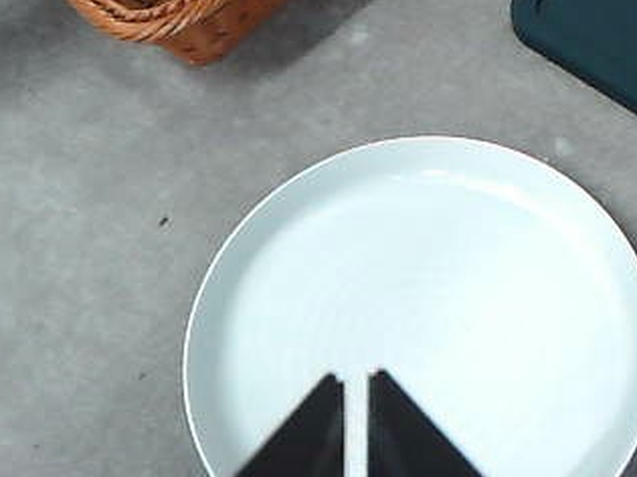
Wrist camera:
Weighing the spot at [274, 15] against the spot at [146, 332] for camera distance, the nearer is the spot at [146, 332].
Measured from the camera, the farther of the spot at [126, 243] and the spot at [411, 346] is the spot at [126, 243].
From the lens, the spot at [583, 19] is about 432 mm away.
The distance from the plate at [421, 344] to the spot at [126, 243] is 154 mm.
